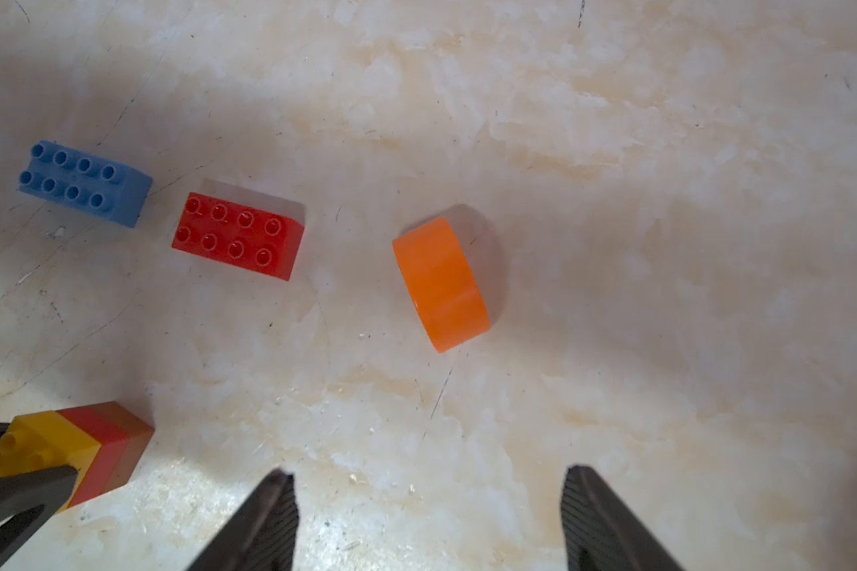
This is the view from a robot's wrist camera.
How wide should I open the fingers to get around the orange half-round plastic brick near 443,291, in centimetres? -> 3.2 centimetres.
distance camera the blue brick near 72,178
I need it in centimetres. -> 26.6 centimetres.
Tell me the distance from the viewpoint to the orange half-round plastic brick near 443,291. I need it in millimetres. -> 220 millimetres.
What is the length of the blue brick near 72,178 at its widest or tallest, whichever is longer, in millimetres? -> 69 millimetres.
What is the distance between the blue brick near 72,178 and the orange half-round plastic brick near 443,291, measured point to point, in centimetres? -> 23.2 centimetres.
